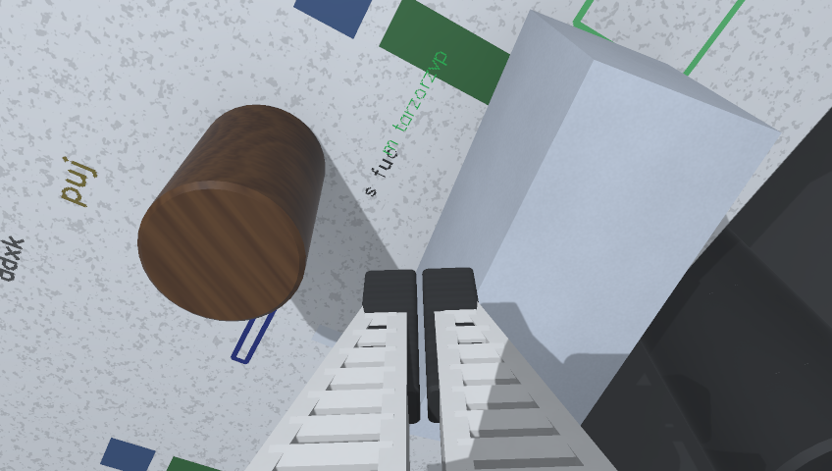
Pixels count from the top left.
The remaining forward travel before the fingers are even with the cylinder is three centimetres.
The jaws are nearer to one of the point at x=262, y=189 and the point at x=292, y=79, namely the point at x=262, y=189.
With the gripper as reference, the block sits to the right.
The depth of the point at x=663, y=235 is fourteen centimetres.
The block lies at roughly fourteen centimetres from the camera.
